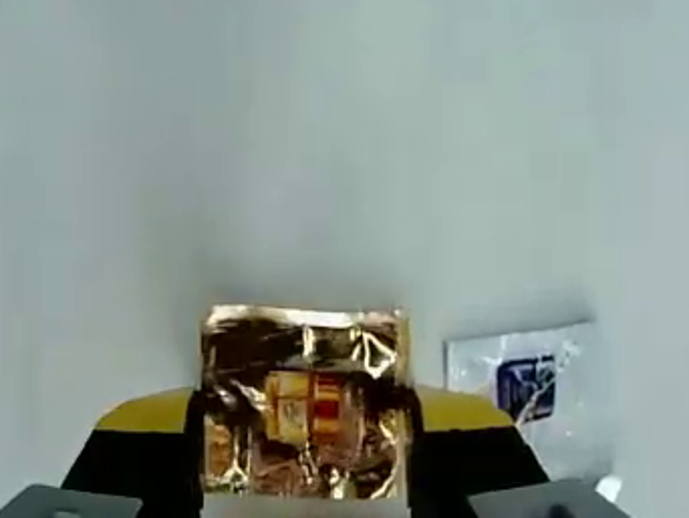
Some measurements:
Relative to the camera, the surface at (428, 402) sits at a depth of 0.098 m.
The camera sees the crinkled gold foil sachet at (303, 404) at a depth of 0.121 m.
The vector from the surface at (194, 154) to the crinkled gold foil sachet at (303, 404) has a length of 0.085 m.
By my estimate, the round white table at (321, 113) is 0.133 m from the camera.
The surface at (57, 7) appears at a camera distance of 0.126 m.
The distance between the lens and the surface at (599, 202) is 0.141 m.
